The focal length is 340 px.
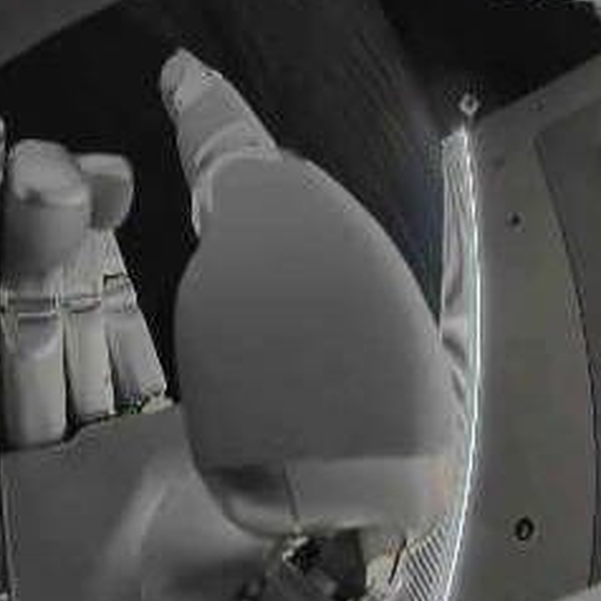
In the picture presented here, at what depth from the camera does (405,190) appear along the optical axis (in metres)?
1.990

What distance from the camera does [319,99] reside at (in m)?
1.304

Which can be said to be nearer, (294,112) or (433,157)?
(294,112)

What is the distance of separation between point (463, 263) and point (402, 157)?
70.6 cm

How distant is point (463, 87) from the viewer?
2.610m

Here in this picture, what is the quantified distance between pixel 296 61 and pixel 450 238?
1621mm

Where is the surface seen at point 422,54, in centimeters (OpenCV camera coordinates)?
(111.4, -150.0, 250.0)

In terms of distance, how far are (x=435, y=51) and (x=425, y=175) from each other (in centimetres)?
91.8

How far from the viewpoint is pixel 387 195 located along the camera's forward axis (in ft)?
5.810

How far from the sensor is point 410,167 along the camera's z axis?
211.0 centimetres

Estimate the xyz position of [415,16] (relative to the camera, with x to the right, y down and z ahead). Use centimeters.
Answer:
(105.3, -168.7, 234.0)

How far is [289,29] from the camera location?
3.874 feet

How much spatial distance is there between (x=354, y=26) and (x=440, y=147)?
1.478 metres

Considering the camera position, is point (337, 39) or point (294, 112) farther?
point (337, 39)

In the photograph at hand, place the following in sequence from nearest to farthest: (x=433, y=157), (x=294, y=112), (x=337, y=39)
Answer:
(x=294, y=112) → (x=337, y=39) → (x=433, y=157)

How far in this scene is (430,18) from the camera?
233.9 cm

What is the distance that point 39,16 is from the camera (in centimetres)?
17.9

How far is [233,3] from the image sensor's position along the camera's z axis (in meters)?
0.940

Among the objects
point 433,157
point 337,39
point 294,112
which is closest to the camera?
point 294,112

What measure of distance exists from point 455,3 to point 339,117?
1808mm

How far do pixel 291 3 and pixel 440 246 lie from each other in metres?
1.785

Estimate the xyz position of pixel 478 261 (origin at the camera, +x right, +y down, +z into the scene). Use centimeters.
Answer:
(118.1, -15.1, 218.7)
